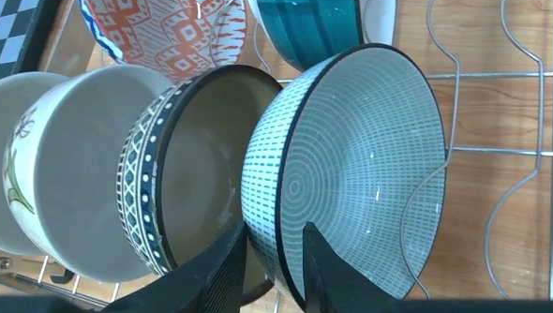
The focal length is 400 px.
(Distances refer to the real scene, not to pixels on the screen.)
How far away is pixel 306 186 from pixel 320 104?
0.04 metres

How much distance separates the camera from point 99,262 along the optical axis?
200mm

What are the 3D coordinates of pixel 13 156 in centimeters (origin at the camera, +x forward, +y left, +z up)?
(18.4, 11.8, 0.0)

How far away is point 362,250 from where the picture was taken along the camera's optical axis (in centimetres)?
18.3

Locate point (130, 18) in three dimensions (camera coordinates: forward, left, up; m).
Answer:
(0.287, 0.100, 0.095)

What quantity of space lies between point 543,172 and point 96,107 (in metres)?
0.23

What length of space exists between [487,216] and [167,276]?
7.52 inches

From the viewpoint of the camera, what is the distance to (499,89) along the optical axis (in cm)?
24.1

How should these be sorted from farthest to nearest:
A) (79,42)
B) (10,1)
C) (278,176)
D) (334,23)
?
(10,1) → (79,42) → (334,23) → (278,176)

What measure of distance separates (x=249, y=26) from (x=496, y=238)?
25.5cm

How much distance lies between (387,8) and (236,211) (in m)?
0.15

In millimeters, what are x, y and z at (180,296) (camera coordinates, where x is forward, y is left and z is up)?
(79, 19, -28)

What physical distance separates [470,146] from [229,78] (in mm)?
150

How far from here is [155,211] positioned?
0.14 metres

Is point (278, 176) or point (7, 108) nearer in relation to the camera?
point (278, 176)

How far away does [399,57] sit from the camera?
0.17 m

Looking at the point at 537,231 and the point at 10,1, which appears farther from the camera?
the point at 10,1

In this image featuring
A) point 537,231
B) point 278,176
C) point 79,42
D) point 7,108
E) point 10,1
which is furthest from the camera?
point 10,1

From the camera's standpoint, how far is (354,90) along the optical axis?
0.563 feet

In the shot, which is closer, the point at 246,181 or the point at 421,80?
the point at 246,181

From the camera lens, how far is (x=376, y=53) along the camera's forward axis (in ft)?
0.53

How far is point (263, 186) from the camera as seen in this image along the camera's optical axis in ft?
0.42

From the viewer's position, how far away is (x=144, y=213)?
5.81 inches
